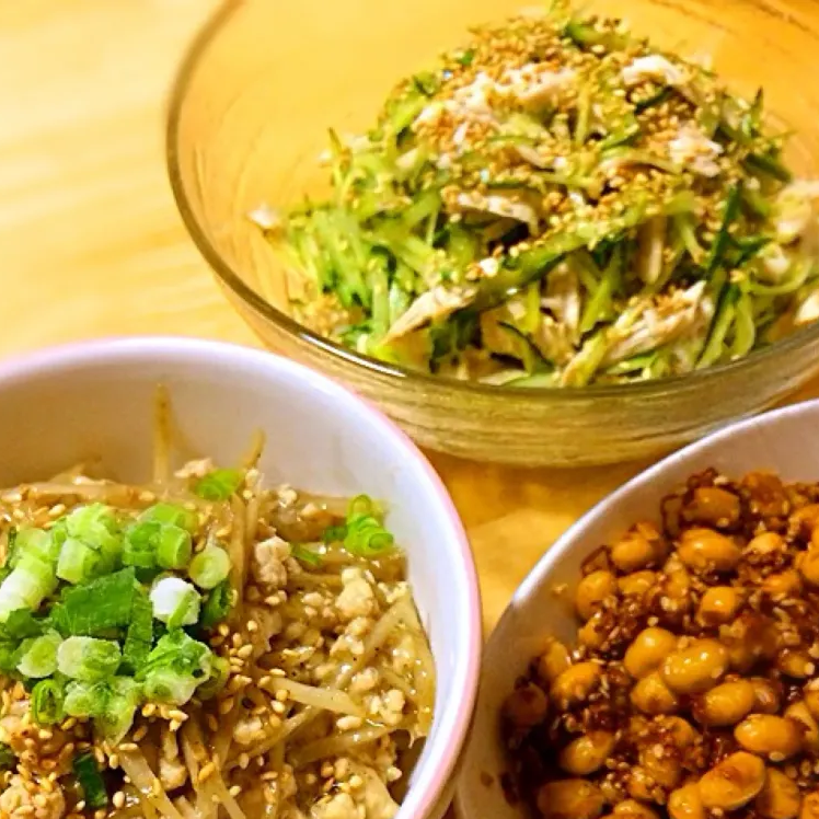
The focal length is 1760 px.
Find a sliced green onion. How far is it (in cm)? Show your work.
Position in the image: (96, 604)
Edges: (54, 625), (138, 584)
Size in the image = √((138 − 54)² + (625 − 584)²) = 93 px
Real size ≈ 1.7 cm
Distance from the camera = focal length × real size / size in the image = 1760 × 1.7 / 93 = 32.2 cm
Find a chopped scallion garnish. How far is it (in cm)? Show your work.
Position in the image: (88, 658)
Edges: (56, 658), (120, 658)
Size in the image = 120 − 56 = 64 px
Real size ≈ 1.2 cm
Distance from the camera = focal length × real size / size in the image = 1760 × 1.2 / 64 = 33.0 cm
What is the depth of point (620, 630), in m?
0.386
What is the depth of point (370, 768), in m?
0.341
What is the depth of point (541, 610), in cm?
39.0
